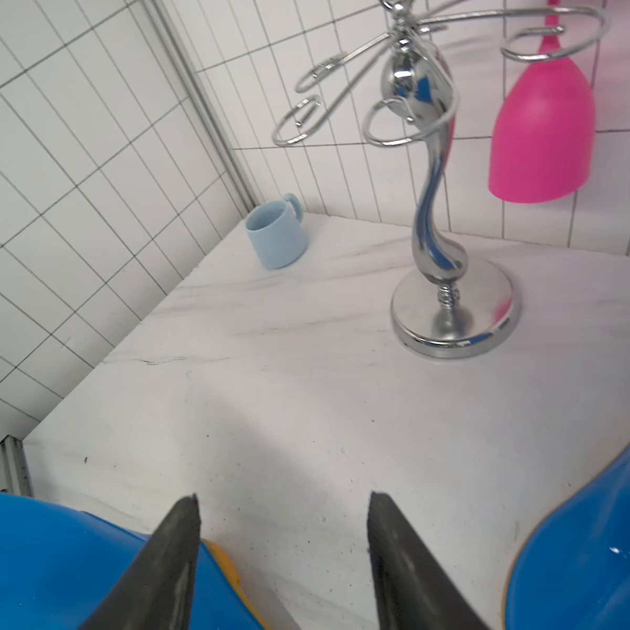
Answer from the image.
whats the distance gripper tips -> the boot
I need it in inches. Return JSON.
Answer:
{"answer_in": 10.0}
